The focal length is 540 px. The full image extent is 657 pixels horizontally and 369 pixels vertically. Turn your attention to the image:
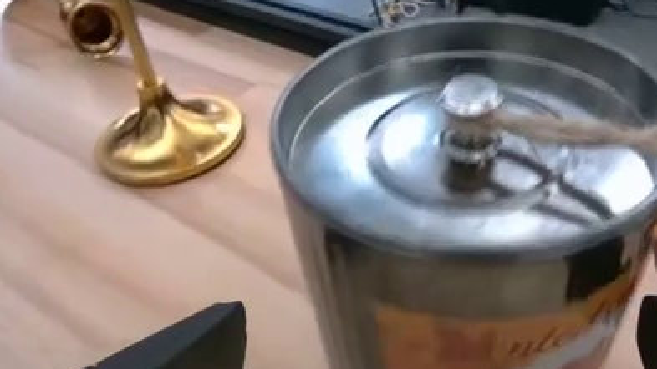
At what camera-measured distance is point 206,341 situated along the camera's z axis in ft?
0.286

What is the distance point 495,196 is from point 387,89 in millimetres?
40

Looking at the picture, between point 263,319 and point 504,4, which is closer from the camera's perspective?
point 263,319

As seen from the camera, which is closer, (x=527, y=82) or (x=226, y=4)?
(x=527, y=82)

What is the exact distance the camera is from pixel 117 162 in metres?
0.251

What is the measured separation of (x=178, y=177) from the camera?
242 millimetres

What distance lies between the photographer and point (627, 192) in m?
0.083

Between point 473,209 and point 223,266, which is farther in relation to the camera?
point 223,266

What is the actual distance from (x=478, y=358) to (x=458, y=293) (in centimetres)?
1.7

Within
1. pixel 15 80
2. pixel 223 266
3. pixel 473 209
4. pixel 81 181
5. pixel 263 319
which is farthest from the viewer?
pixel 15 80

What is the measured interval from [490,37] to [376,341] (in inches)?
2.81

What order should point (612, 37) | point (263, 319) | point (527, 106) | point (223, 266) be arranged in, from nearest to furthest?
point (527, 106) → point (263, 319) → point (223, 266) → point (612, 37)

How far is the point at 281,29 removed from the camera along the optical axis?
1.089 feet

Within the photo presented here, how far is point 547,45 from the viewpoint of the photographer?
0.377ft

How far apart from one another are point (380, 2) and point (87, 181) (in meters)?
2.468

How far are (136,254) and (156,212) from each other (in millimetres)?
23

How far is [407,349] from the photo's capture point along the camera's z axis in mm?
95

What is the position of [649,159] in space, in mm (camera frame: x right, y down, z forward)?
(56, -5, 88)

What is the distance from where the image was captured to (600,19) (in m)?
2.198

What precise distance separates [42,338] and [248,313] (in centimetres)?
6.8

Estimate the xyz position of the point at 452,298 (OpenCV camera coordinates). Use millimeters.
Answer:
(20, 18, 83)

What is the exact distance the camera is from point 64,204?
24.1 centimetres

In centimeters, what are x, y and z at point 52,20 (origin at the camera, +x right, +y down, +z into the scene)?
(-18.6, -11.1, 40.4)
